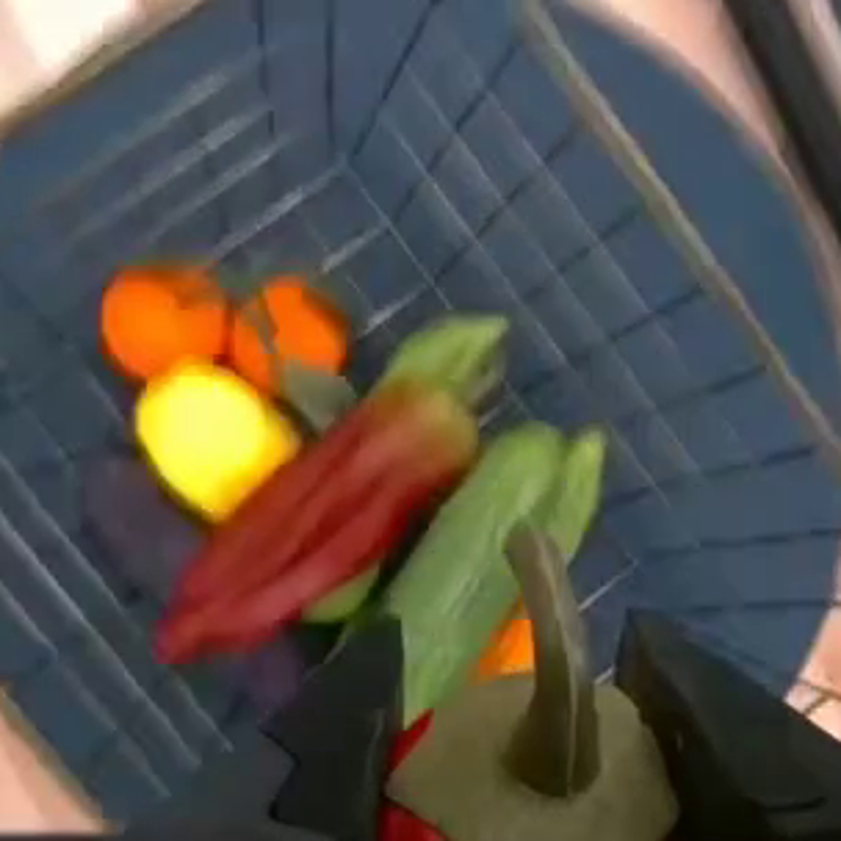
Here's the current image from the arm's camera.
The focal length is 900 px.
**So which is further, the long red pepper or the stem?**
the long red pepper

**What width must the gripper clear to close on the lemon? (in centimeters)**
4.9 centimetres

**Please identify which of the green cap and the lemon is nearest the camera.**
the green cap

